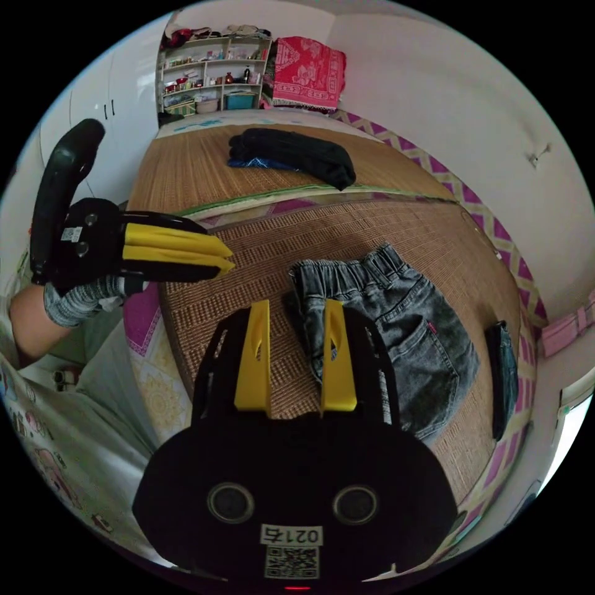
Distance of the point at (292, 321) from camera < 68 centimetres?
yep
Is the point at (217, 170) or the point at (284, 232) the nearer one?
From the camera's viewpoint, the closer of the point at (217, 170) and the point at (284, 232) is the point at (284, 232).
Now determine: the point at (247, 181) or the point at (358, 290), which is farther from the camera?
Between the point at (247, 181) and the point at (358, 290), the one lying at greater depth is the point at (247, 181).
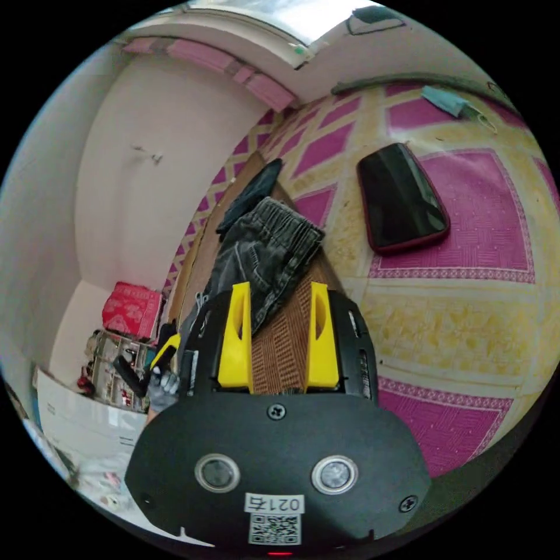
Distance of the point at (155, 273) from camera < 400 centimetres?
yep
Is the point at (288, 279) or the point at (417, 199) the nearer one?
From the camera's viewpoint, the closer of the point at (288, 279) and the point at (417, 199) is the point at (417, 199).
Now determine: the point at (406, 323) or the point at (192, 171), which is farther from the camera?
Between the point at (406, 323) and the point at (192, 171), the one lying at greater depth is the point at (192, 171).
